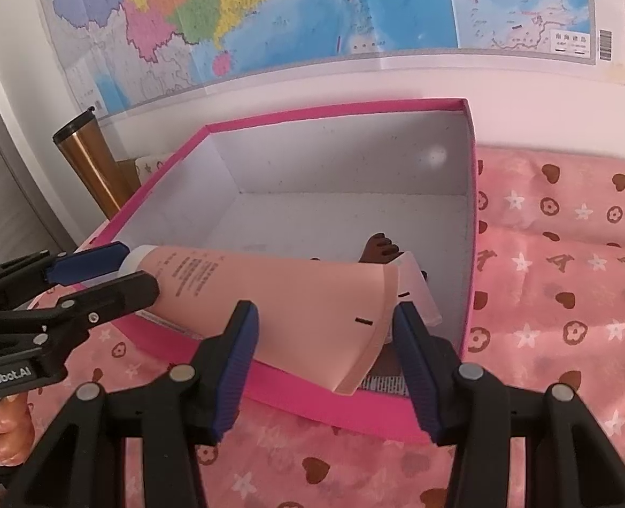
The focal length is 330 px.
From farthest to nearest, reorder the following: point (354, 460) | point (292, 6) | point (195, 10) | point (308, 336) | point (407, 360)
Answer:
point (195, 10) → point (292, 6) → point (354, 460) → point (308, 336) → point (407, 360)

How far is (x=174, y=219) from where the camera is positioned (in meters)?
0.334

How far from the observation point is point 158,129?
489mm

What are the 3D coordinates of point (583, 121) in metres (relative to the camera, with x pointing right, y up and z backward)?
(0.251, 0.116, -0.208)

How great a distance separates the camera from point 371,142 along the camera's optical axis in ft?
0.982

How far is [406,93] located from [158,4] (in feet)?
1.131

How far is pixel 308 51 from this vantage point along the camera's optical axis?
292mm

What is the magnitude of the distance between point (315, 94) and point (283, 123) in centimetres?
5.2

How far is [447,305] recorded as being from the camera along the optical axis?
0.749ft

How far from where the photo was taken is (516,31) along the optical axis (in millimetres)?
188

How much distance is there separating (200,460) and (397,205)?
29.0 cm

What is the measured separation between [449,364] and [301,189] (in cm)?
32.3

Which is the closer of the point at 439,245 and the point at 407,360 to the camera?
the point at 407,360

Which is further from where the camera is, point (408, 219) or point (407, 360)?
point (408, 219)

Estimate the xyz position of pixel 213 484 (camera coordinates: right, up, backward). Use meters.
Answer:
(-0.071, -0.164, -0.184)

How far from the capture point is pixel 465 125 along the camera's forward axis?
0.798ft

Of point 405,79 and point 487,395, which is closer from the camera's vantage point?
point 487,395

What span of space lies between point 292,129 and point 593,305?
32.5 centimetres

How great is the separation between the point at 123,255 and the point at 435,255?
0.239 meters

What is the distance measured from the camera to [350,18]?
0.815ft

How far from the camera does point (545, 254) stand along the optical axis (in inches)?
9.36

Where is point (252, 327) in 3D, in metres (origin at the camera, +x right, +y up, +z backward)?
(-0.021, -0.025, -0.111)

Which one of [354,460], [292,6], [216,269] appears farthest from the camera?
[292,6]
